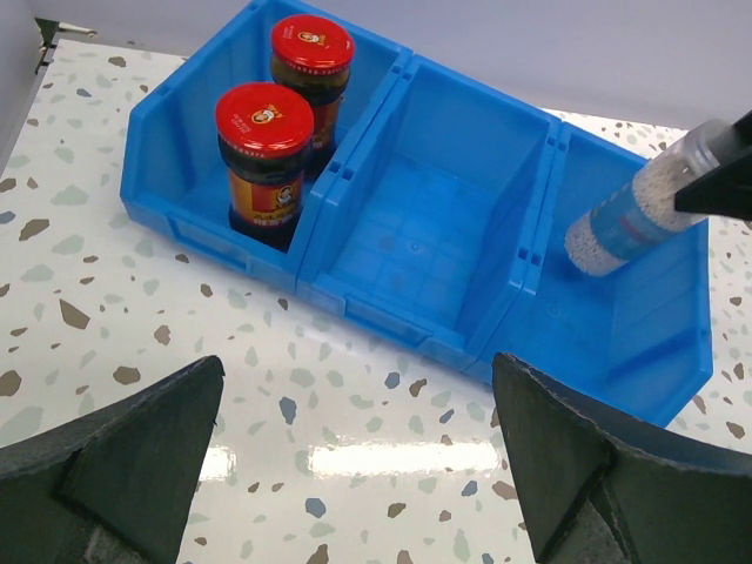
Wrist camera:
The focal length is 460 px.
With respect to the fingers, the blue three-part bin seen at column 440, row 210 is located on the right.
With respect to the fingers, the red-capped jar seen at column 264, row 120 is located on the left.
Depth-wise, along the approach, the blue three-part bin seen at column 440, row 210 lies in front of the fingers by 0.30 m.
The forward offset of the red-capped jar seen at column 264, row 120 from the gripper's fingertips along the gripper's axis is 0.21 m.
